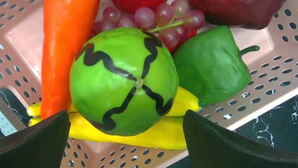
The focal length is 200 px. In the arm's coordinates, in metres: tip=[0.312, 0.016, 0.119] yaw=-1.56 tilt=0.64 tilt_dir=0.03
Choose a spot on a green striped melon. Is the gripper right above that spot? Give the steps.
Green striped melon: at (123, 81)
Where the gripper would land: (125, 113)
Error right in the picture ≈ -0.001 m
Error up in the picture ≈ 0.030 m
Picture right, in the arm's axes = (cos(yaw), sin(yaw)) = (cos(-1.56), sin(-1.56)) = (0.011, -1.000)
Picture up, in the arm's axes = (-sin(yaw), cos(yaw)) = (1.000, 0.011)
Move = error right × picture right + error up × picture up = -0.001 × (0.011, -1.000) + 0.030 × (1.000, 0.011) = (0.030, 0.001) m
New position = tip + move = (0.312, 0.016) + (0.030, 0.001) = (0.342, 0.017) m
Distance to move = √(0.030² + 0.001²) = 0.030 m
Lined up (within 0.02 m)? 0.030 ≥ 0.02, so no
